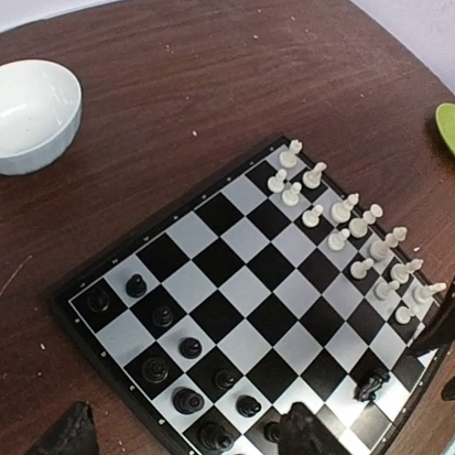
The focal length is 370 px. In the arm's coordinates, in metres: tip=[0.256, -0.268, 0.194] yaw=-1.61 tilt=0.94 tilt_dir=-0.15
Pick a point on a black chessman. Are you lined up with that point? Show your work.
Black chessman: at (188, 401)
Going straight down, the gripper lands at: (154, 420)
Offset right in the picture ≈ 0.023 m
Offset up in the picture ≈ 0.014 m
Picture right, in the arm's axes = (cos(yaw), sin(yaw)) = (cos(-1.61), sin(-1.61)) = (-0.039, -0.999)
Picture up, in the arm's axes = (-sin(yaw), cos(yaw)) = (0.999, -0.039)
Move = offset right × picture right + offset up × picture up = 0.023 × (-0.039, -0.999) + 0.014 × (0.999, -0.039) = (0.013, -0.024) m
Target = tip + move = (0.256, -0.268) + (0.013, -0.024) = (0.269, -0.292) m
Distance to move = √(0.013² + (-0.024)²) = 0.027 m
Lined up (within 0.02 m)? 0.027 ≥ 0.02, so no
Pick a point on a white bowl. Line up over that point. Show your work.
White bowl: at (17, 115)
Going straight down, the gripper lands at: (154, 420)
Offset right in the picture ≈ -0.151 m
Offset up in the picture ≈ 0.261 m
Picture right, in the arm's axes = (cos(yaw), sin(yaw)) = (cos(-1.61), sin(-1.61)) = (-0.039, -0.999)
Picture up, in the arm's axes = (-sin(yaw), cos(yaw)) = (0.999, -0.039)
Move = offset right × picture right + offset up × picture up = -0.151 × (-0.039, -0.999) + 0.261 × (0.999, -0.039) = (0.267, 0.141) m
Target = tip + move = (0.256, -0.268) + (0.267, 0.141) = (0.523, -0.127) m
Distance to move = √(0.267² + 0.141²) = 0.302 m
Already lined up (within 0.02 m)? 0.302 ≥ 0.02, so no
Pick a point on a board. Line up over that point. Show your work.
Board: at (252, 282)
Going straight down, the gripper lands at: (154, 420)
Offset right in the picture ≈ 0.075 m
Offset up in the picture ≈ 0.108 m
Picture right, in the arm's axes = (cos(yaw), sin(yaw)) = (cos(-1.61), sin(-1.61)) = (-0.039, -0.999)
Picture up, in the arm's axes = (-sin(yaw), cos(yaw)) = (0.999, -0.039)
Move = offset right × picture right + offset up × picture up = 0.075 × (-0.039, -0.999) + 0.108 × (0.999, -0.039) = (0.105, -0.079) m
Target = tip + move = (0.256, -0.268) + (0.105, -0.079) = (0.361, -0.347) m
Distance to move = √(0.105² + (-0.079)²) = 0.131 m
Already lined up (within 0.02 m)? 0.131 ≥ 0.02, so no
